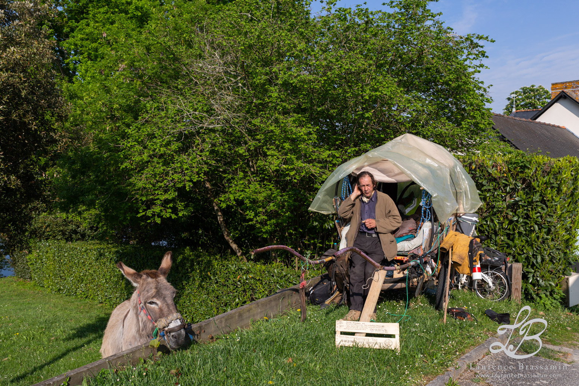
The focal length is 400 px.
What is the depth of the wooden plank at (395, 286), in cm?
595.3
